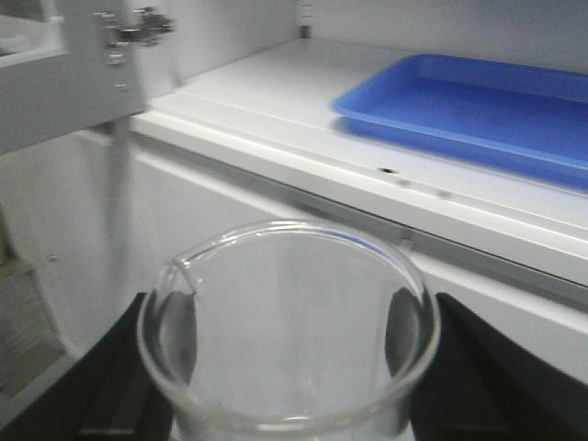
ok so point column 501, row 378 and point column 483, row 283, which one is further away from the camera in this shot point column 483, row 283
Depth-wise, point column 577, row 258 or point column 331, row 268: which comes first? point column 331, row 268
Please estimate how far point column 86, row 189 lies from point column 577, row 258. roughly 67.7 cm
